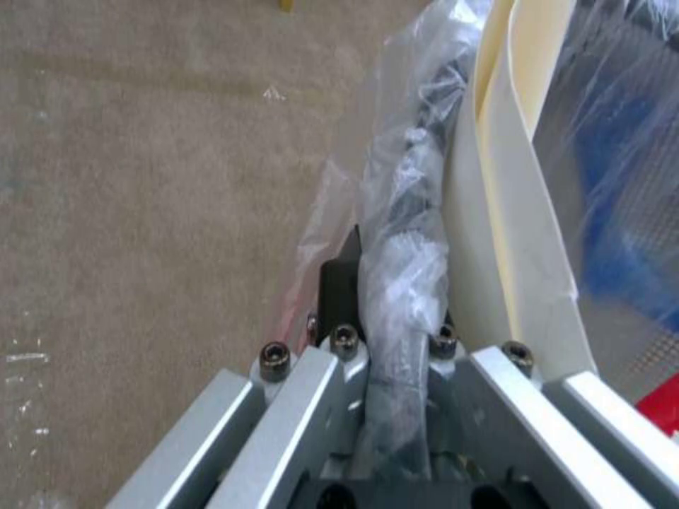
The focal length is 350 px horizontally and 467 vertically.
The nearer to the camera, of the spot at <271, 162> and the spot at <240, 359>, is the spot at <240, 359>.
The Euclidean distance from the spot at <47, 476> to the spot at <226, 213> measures 35.5 cm.
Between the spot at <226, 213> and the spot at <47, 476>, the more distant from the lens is the spot at <226, 213>.
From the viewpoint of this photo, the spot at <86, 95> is 62.3 cm away.
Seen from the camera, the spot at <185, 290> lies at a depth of 52.5 cm.
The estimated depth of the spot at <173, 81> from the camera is 72.1 cm.
